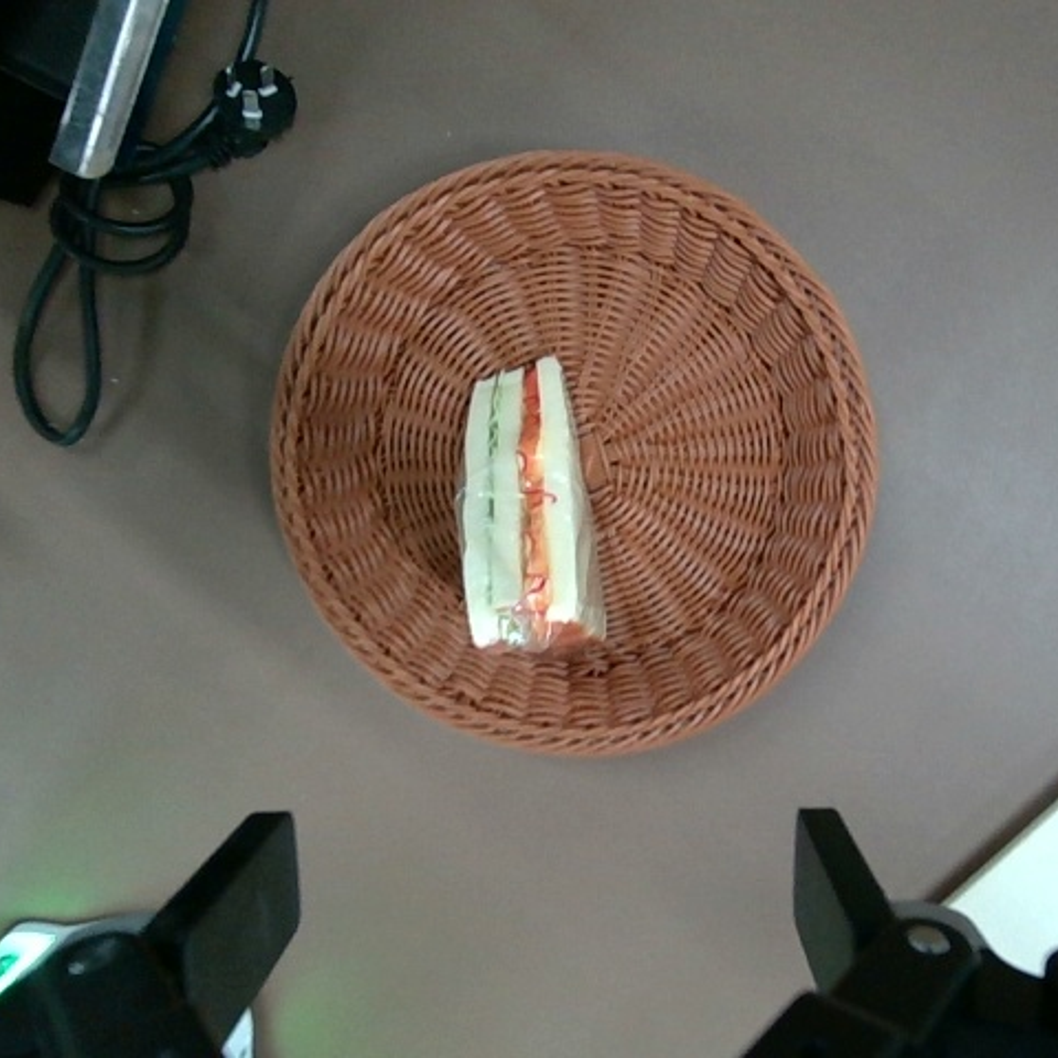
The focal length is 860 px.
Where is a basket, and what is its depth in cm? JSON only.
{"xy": [719, 331], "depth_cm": 43.9}
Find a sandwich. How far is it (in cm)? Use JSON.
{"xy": [527, 508], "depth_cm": 37.8}
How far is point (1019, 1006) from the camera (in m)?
0.099
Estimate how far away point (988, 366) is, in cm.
45.0
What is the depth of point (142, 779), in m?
0.509
